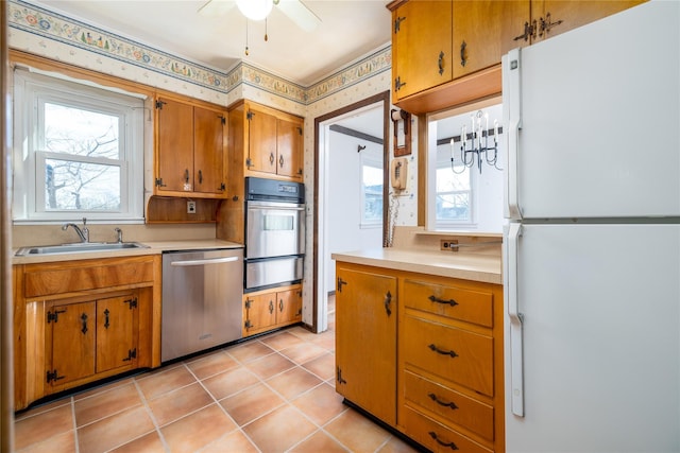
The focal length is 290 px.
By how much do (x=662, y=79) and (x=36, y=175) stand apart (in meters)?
3.57

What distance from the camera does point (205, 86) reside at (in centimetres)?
290

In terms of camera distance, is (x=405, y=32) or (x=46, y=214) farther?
(x=46, y=214)

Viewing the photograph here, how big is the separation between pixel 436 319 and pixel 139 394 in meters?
2.03

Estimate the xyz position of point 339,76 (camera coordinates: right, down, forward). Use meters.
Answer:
(-0.01, -1.47, 2.88)

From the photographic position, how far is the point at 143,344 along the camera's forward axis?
89.1 inches

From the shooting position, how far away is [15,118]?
2131mm

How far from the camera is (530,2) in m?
1.40

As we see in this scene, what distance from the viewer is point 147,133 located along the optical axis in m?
2.67

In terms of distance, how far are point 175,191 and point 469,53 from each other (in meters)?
2.58

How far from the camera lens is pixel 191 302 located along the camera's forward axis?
96.6 inches

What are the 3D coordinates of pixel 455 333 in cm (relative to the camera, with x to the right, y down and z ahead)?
(52, 48, 132)

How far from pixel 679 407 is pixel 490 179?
432 centimetres

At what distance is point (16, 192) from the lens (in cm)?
203

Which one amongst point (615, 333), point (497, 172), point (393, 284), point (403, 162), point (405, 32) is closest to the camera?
point (615, 333)

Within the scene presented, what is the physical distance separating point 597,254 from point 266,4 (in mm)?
1873

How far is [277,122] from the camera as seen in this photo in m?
3.05

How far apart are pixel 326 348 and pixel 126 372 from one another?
156 cm

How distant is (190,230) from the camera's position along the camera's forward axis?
3084 mm

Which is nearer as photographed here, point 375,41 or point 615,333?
point 615,333

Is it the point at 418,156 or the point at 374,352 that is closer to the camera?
the point at 374,352

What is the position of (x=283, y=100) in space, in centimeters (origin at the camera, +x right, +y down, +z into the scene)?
(-60, -133, 308)

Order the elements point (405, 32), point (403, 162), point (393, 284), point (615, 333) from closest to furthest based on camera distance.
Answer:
point (615, 333), point (393, 284), point (405, 32), point (403, 162)
